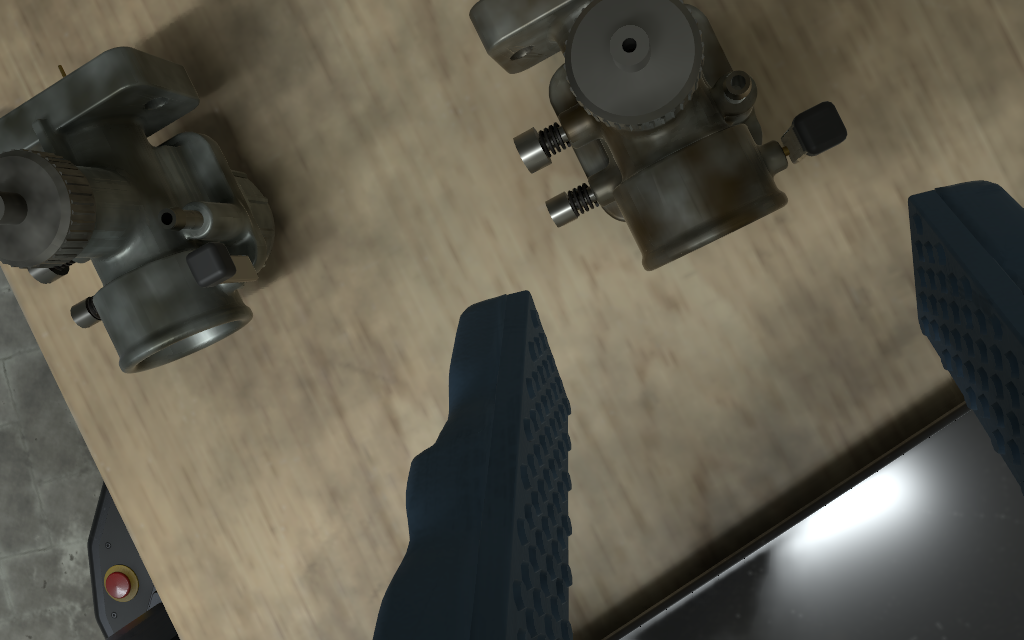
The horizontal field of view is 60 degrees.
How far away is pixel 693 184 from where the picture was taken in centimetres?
21.1

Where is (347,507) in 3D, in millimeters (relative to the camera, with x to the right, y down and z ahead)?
(-59, 67, 315)

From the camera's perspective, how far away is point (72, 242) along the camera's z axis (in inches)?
8.73

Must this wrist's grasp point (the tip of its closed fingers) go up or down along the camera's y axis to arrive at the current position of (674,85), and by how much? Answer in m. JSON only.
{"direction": "up", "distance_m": 0.053}

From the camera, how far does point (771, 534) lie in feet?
0.882

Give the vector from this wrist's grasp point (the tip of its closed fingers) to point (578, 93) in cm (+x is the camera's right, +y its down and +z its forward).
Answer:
(0.8, -5.3, 5.4)

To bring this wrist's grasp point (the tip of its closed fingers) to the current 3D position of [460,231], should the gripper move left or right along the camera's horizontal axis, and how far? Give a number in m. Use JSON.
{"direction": "left", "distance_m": 0.024}

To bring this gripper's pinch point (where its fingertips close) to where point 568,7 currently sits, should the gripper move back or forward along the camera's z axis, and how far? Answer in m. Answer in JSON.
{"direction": "forward", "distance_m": 0.081}

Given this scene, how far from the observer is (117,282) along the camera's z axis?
9.62 inches

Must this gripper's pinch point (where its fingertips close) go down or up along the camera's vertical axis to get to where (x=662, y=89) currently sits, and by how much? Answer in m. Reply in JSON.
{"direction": "up", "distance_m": 0.052}

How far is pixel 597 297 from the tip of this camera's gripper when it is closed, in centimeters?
15.6

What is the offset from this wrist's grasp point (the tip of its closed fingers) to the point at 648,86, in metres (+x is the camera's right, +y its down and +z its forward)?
(0.022, -0.053, 0.050)

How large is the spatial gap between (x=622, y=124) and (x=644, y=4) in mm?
25

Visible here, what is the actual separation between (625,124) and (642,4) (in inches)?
0.98

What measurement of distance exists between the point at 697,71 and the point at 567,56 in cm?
2.8

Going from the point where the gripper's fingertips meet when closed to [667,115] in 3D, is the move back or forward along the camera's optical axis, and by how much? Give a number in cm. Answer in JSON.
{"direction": "forward", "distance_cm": 5.4}

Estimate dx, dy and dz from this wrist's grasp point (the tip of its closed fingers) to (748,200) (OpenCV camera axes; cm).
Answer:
(5.0, -3.2, 7.5)

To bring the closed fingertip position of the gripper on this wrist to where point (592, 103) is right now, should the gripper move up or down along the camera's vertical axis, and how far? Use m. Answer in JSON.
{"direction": "up", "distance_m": 0.050}

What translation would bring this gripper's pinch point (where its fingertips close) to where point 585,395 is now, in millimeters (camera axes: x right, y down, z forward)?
(18, 21, 158)

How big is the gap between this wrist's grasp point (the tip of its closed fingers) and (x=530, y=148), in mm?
109
